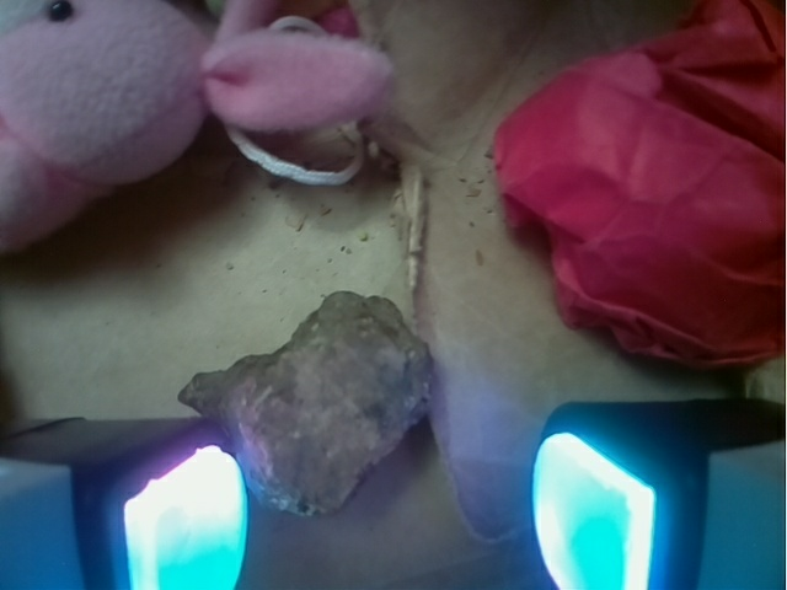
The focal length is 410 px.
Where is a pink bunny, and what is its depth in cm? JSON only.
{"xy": [85, 111], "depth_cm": 5.5}
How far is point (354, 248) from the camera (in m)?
0.083
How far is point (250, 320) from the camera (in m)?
0.080
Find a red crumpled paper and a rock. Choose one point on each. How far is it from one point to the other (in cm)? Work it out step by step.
Red crumpled paper: at (651, 186), depth ≈ 4.7 cm
Rock: at (317, 412), depth ≈ 6.1 cm
Difference across the image ≈ 5.2 cm
Depth difference = 6.1 - 4.7 = 1.4 cm
Total distance = √(difference across the image² + depth difference²) = √(5.2² + 1.4²) = 5.4 cm
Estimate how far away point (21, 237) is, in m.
0.068
